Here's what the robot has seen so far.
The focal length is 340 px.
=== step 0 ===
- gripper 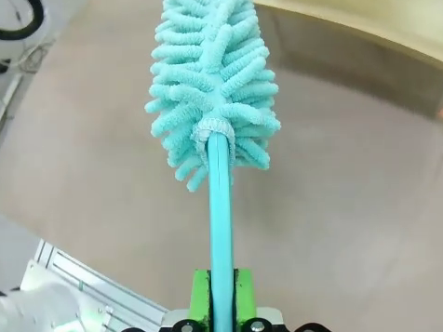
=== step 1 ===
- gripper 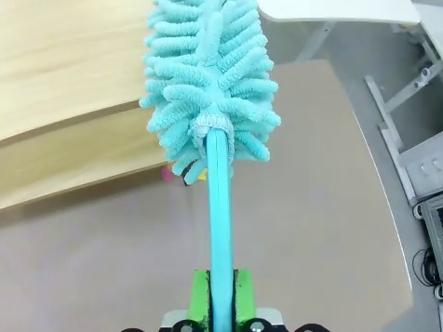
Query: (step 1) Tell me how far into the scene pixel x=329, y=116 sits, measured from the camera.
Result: 0.663 metres.
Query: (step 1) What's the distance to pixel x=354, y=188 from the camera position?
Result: 0.624 metres.
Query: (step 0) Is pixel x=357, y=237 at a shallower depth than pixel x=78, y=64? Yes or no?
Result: Yes.
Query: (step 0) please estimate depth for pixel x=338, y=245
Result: 0.430 metres.
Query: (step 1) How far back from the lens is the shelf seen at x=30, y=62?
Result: 0.280 metres.
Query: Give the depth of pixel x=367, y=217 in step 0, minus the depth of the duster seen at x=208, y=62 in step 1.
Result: 0.271 metres.
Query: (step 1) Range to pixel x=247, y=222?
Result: 0.589 metres.
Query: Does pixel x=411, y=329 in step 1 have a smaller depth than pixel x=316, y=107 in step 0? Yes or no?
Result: No.
